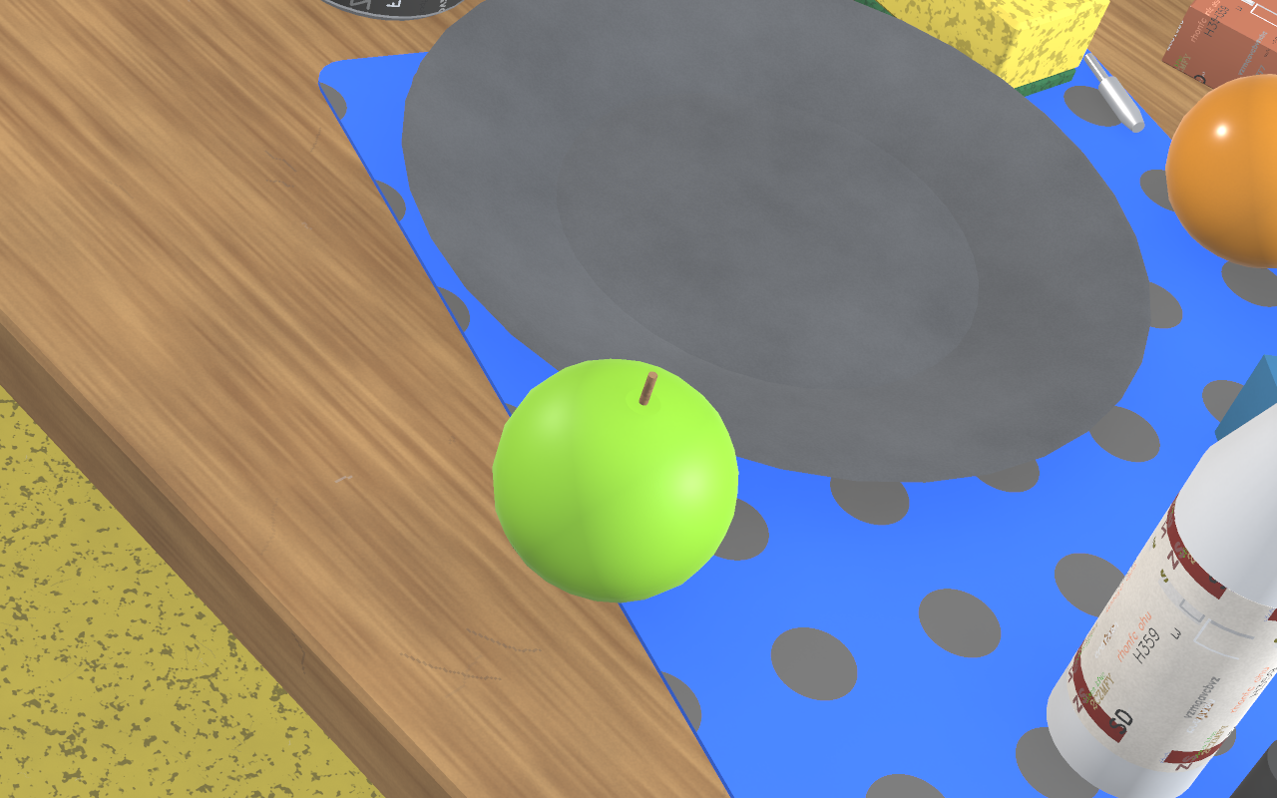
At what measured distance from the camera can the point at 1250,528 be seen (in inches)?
19.81

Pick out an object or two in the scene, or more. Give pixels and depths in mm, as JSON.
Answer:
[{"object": "plate", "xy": [783, 225], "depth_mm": 705}]

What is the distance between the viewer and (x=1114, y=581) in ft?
2.07

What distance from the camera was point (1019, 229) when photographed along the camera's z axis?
28.62 inches

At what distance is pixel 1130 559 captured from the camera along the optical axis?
639 mm

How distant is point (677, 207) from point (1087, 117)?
0.655 ft

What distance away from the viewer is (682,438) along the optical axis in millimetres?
541

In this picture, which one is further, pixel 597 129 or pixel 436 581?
pixel 597 129

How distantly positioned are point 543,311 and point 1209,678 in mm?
221

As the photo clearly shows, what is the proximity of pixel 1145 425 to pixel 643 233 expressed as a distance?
0.18 m

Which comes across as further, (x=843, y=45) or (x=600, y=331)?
(x=843, y=45)

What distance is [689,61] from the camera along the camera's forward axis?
75.2cm

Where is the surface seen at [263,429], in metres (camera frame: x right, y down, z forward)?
(-0.106, 0.009, 0.590)

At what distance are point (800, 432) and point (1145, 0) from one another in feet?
1.18

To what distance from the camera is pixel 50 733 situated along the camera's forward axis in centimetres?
141.7

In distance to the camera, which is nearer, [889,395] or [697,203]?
[889,395]

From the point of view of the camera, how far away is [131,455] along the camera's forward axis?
573 mm

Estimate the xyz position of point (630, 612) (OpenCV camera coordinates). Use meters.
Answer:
(-0.002, 0.059, 0.574)
